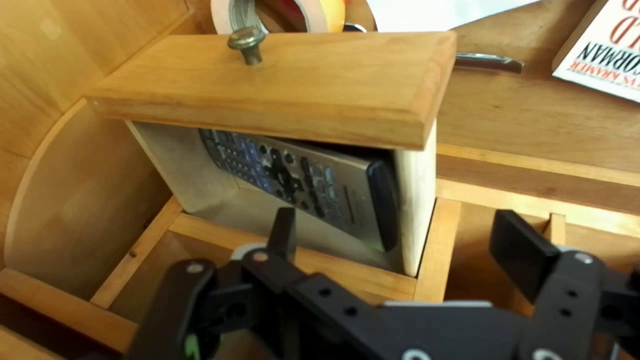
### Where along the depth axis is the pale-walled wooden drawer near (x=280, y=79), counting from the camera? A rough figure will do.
Roughly 7 in.

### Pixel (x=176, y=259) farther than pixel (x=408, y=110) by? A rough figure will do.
Roughly 6 in.

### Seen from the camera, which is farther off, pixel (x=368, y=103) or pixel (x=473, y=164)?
Pixel (x=473, y=164).

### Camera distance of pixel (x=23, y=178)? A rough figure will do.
Roughly 11 in.

